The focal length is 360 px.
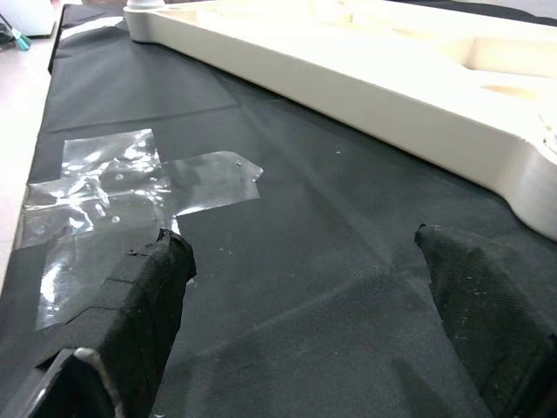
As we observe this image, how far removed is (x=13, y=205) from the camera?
191 mm

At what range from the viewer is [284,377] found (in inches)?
4.91

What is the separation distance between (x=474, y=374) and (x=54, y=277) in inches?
6.36

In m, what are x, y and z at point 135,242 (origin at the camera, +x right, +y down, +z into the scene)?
(-0.071, 0.017, 0.172)

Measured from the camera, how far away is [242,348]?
5.20 inches

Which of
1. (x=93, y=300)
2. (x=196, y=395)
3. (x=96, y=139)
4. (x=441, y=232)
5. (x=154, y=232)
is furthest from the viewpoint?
(x=96, y=139)

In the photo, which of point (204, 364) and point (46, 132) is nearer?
point (204, 364)

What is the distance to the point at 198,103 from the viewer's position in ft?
0.978

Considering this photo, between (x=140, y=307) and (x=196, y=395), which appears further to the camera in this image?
(x=196, y=395)

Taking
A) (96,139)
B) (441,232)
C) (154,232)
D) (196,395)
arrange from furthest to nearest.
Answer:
(96,139) > (154,232) > (196,395) > (441,232)

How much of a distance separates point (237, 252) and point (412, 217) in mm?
96

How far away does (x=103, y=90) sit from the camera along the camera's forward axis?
0.315 m

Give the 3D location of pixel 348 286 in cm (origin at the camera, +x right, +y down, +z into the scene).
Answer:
(2.9, 3.5, 15.7)

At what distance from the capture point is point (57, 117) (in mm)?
273

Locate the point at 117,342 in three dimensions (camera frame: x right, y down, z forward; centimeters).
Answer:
(-2.9, 2.4, 6.2)

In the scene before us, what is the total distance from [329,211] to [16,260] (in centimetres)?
15.3

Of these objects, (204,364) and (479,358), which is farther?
(204,364)

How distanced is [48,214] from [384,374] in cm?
17.8

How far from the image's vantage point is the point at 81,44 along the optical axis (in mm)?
415

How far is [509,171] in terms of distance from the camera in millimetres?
189

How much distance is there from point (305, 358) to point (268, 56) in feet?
0.786

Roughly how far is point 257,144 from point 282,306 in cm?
13.2

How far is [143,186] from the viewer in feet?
0.675
